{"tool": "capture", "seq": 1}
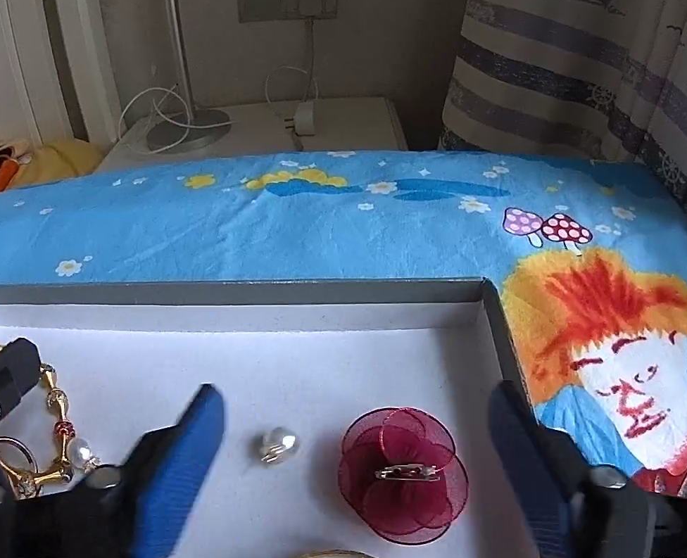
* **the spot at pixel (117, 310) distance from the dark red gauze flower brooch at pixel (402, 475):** 15 cm
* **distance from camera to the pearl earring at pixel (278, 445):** 16 cm
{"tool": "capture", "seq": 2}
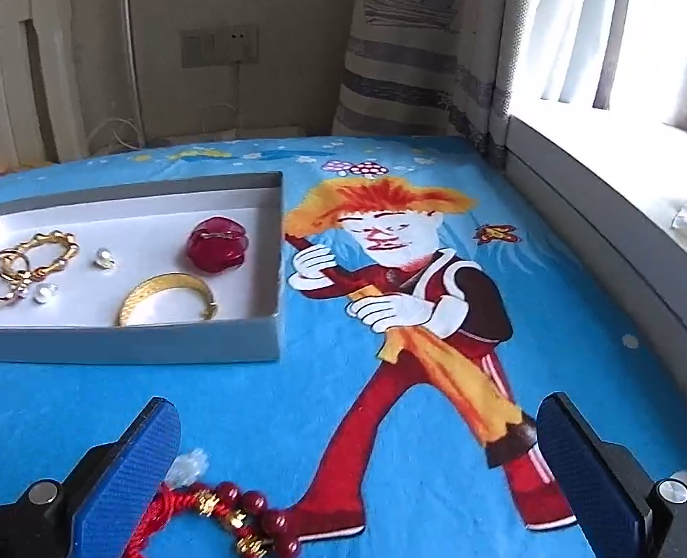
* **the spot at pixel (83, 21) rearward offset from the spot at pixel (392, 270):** 43 cm
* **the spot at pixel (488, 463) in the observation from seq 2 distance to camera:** 18 cm
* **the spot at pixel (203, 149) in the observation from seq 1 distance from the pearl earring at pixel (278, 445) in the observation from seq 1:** 58 cm
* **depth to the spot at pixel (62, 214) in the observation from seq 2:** 33 cm
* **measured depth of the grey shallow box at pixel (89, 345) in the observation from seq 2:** 20 cm
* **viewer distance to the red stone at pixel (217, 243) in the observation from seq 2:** 27 cm
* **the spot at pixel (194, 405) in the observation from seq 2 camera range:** 20 cm
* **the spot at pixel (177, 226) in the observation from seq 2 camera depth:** 33 cm
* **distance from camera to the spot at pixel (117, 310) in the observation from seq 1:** 19 cm
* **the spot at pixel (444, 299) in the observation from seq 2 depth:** 27 cm
